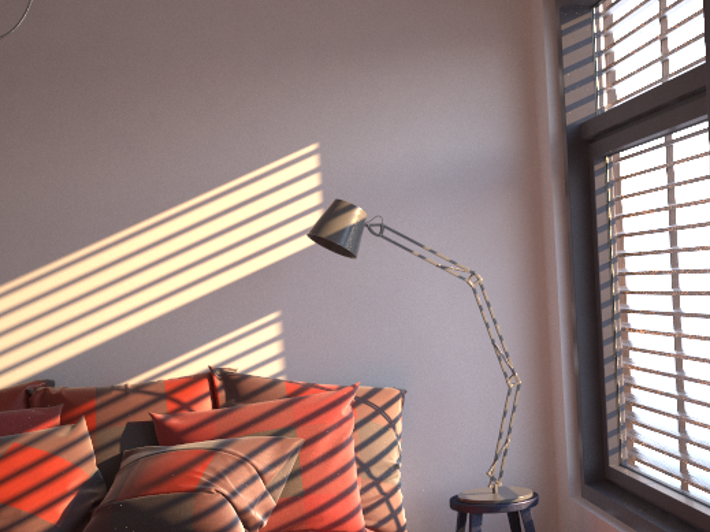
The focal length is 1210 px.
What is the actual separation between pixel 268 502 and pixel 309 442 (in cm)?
29

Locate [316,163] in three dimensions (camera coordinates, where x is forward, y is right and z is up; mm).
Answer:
(4813, -147, 397)

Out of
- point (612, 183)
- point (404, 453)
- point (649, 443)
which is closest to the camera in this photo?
point (649, 443)

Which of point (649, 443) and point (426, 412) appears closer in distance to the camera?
point (649, 443)

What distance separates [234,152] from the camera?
4.79 m

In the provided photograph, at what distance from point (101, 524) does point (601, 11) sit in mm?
2559

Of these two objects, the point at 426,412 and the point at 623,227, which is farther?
the point at 426,412

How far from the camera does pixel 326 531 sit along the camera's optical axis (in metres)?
3.94

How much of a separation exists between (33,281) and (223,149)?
88 centimetres

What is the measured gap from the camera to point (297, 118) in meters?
4.81

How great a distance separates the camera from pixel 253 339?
15.7 ft

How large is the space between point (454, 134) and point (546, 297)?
0.75m

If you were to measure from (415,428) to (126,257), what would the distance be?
1.31 m

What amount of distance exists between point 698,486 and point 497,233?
149 centimetres

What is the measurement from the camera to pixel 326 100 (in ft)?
15.8

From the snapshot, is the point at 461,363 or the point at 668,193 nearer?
the point at 668,193

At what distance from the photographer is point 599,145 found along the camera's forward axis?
14.7 feet

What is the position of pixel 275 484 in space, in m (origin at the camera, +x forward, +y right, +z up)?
(3.95, -0.26, -0.72)

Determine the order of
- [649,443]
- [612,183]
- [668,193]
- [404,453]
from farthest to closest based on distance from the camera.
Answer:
[404,453] > [612,183] > [649,443] > [668,193]

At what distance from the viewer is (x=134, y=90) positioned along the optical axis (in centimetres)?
476

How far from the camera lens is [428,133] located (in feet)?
15.9

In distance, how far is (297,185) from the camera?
480 centimetres

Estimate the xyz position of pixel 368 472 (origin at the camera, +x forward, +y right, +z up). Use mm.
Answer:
(4323, 49, -744)
